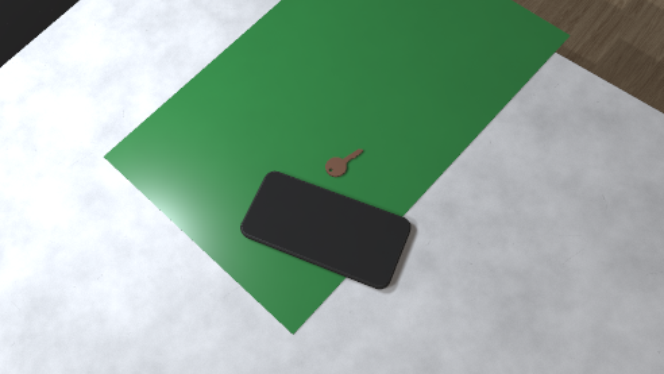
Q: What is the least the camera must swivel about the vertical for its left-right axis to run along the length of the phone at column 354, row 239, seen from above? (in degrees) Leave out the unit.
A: 23
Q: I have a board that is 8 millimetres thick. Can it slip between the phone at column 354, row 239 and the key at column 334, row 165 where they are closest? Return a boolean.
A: True
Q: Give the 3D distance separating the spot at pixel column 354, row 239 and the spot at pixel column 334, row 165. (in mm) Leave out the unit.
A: 85
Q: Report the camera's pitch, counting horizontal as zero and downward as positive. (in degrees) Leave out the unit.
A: 65
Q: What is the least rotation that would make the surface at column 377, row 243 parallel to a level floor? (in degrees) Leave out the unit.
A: 0
